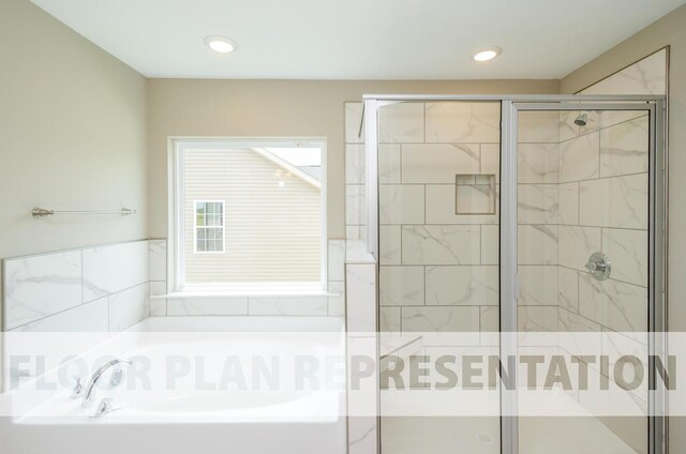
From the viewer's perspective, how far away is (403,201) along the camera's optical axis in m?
1.63

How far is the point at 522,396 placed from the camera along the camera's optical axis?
1.68 metres

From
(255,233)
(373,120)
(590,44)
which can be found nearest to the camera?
(373,120)

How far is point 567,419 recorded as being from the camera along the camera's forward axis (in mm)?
1788

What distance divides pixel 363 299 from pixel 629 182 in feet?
4.77

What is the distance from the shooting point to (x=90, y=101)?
1.89m

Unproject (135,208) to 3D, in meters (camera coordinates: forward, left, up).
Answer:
(2.28, 1.35, 0.12)

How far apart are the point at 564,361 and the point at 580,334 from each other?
154mm

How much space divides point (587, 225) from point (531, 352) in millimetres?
675

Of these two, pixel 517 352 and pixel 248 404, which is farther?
pixel 248 404

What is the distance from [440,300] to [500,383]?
1.64 ft

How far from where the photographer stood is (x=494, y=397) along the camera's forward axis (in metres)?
1.71

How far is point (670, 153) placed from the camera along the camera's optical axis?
5.45 feet

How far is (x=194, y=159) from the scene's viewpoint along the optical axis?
8.33 feet

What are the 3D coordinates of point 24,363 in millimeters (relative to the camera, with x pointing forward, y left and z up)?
(1505, 1371, -588)

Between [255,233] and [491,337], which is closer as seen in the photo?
[491,337]

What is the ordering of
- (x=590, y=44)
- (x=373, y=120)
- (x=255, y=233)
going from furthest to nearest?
(x=255, y=233) → (x=590, y=44) → (x=373, y=120)

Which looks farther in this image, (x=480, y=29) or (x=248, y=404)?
(x=248, y=404)

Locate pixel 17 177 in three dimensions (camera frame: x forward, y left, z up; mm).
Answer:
(1478, 1374, 210)

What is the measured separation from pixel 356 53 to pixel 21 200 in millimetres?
1774

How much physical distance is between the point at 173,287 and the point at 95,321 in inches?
24.1

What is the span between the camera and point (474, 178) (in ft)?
5.37

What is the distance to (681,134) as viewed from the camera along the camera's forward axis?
1604 mm
